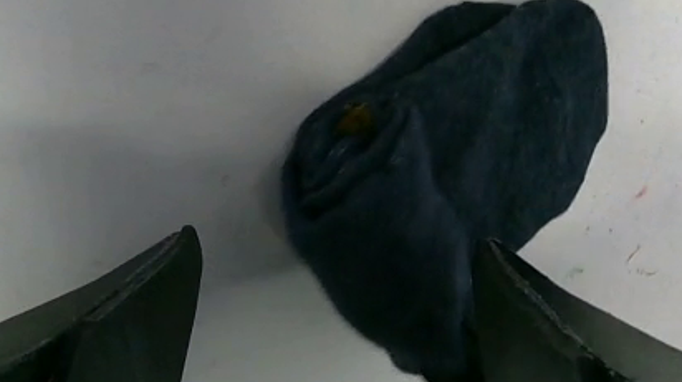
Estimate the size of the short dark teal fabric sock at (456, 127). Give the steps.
Actual size: about 10.0 cm
Opposite edges: (348, 320), (526, 3)
Apparent size = sqrt((526 - 348)^2 + (320 - 3)^2) = 364 px
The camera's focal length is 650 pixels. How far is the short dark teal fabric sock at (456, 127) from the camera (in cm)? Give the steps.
Depth = focal length * actual size / apparent size = 650 * 10.0 / 364 = 17.9 cm
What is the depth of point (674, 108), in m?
0.24
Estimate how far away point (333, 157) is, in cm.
15.8
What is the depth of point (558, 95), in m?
0.19
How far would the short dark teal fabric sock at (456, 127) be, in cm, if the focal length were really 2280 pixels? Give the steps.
Depth = focal length * actual size / apparent size = 2280 * 10.0 / 364 = 62.6 cm
